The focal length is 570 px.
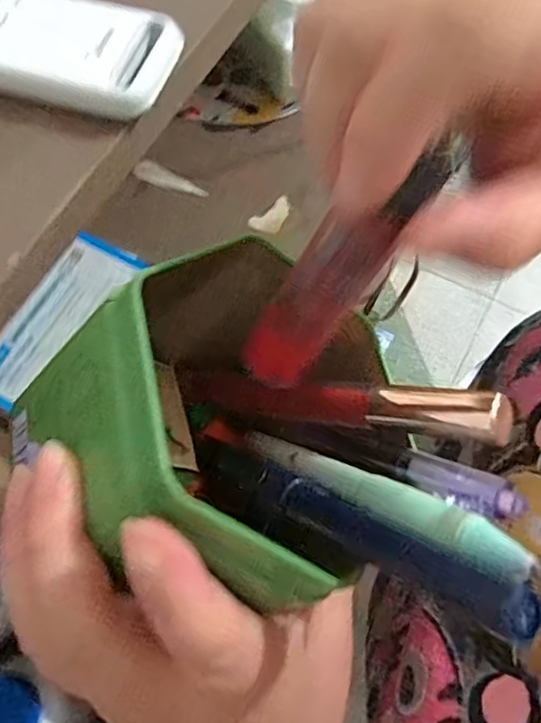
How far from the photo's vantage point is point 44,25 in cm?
20.6

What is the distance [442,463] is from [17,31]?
0.218 metres

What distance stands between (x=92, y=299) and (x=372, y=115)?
19.21 inches

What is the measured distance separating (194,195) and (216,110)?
11.4cm

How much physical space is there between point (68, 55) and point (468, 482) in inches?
7.92

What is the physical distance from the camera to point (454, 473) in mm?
166

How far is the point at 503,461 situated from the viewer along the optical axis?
0.778 feet

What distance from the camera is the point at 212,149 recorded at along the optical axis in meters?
0.635

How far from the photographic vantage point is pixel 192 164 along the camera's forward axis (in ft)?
2.102

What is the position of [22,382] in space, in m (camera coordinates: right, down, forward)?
(-0.235, 0.017, 0.529)

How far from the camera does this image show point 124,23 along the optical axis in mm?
202

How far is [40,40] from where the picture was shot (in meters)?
0.204

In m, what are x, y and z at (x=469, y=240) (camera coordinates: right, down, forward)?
(0.045, -0.028, 0.130)

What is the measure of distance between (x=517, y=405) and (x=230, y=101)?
0.528 meters

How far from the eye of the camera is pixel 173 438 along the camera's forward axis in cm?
21.8

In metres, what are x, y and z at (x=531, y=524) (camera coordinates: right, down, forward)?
(0.096, 0.059, 0.224)

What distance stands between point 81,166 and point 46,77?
36 mm

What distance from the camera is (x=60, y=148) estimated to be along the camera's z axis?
20.3 cm
